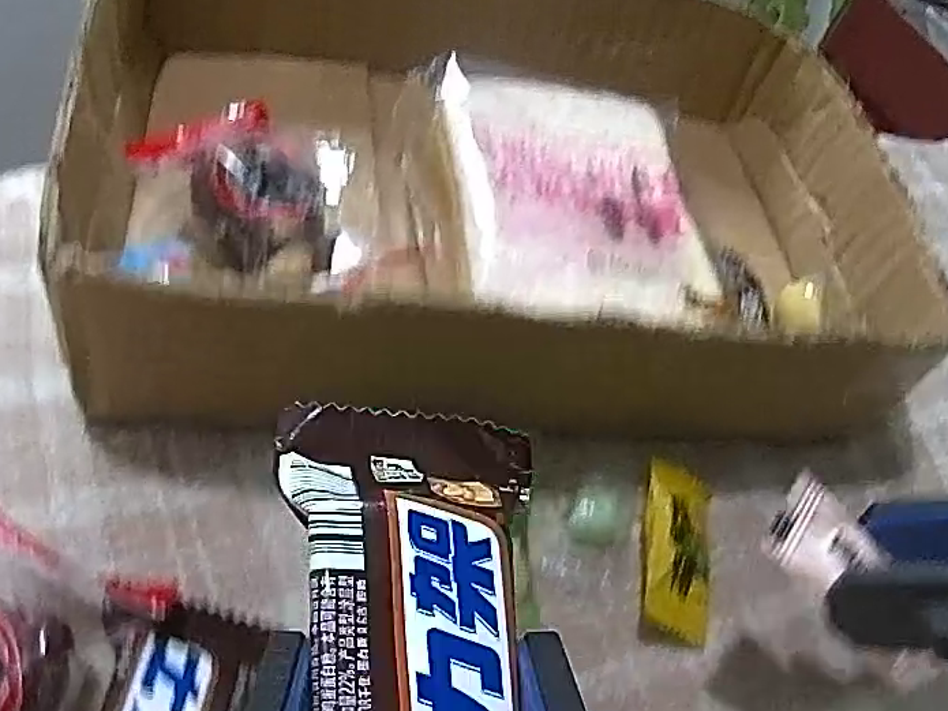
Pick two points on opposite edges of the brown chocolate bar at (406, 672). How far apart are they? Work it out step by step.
Actual size ≈ 2.9 cm
Edges: (310, 673), (518, 671)
Size in the image = √((518 - 310)² + (673 - 671)²) = 208 px
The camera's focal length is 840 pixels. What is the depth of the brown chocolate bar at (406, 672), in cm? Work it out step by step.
Distance from the camera = focal length × actual size / size in the image = 840 × 2.9 / 208 = 11.7 cm
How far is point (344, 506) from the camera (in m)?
0.118
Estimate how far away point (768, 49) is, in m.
0.297
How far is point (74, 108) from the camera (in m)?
0.177
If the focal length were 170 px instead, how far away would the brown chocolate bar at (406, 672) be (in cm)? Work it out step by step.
Distance from the camera = focal length × actual size / size in the image = 170 × 2.9 / 208 = 2.4 cm
